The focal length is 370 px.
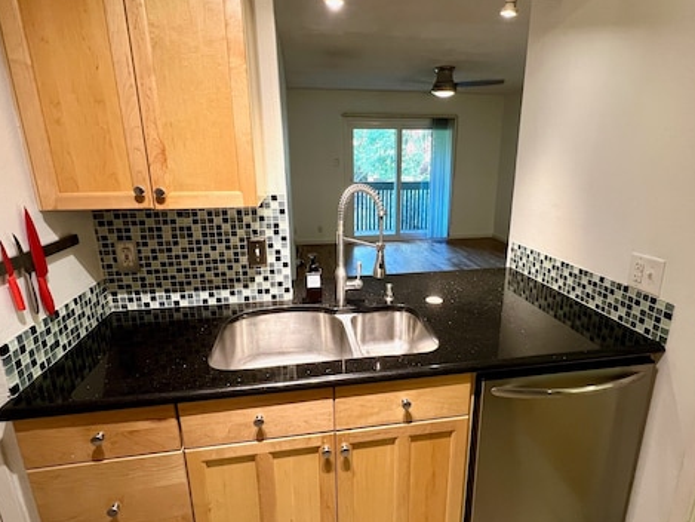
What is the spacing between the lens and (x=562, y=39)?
5.10 feet

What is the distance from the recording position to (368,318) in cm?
158

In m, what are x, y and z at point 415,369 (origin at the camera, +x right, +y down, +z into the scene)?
(0.21, 0.32, 1.10)

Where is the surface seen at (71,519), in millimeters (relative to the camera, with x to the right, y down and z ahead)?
(-793, 747, 1115)

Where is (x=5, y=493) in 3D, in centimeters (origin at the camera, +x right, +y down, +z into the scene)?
(-93, 63, 106)

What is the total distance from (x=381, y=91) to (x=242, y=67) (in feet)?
16.7

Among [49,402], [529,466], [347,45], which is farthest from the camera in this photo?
[347,45]

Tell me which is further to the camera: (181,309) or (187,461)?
(181,309)

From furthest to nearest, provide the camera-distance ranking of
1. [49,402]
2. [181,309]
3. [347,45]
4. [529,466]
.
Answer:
[347,45] → [181,309] → [529,466] → [49,402]

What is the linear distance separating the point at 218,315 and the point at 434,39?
279 cm

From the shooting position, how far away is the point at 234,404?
3.58 ft

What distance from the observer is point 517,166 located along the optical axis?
1.94m

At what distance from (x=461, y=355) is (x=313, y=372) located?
47cm

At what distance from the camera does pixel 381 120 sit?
5850 mm

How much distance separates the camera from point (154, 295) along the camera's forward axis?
1.58 meters

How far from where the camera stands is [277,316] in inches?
62.8

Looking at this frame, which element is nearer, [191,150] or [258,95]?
[191,150]

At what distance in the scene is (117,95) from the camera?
1101 mm

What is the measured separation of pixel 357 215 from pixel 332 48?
346cm

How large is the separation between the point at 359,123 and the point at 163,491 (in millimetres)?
5524

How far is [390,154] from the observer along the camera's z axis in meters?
6.15

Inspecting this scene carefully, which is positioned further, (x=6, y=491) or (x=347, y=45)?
(x=347, y=45)

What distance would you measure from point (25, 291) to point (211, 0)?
980 mm
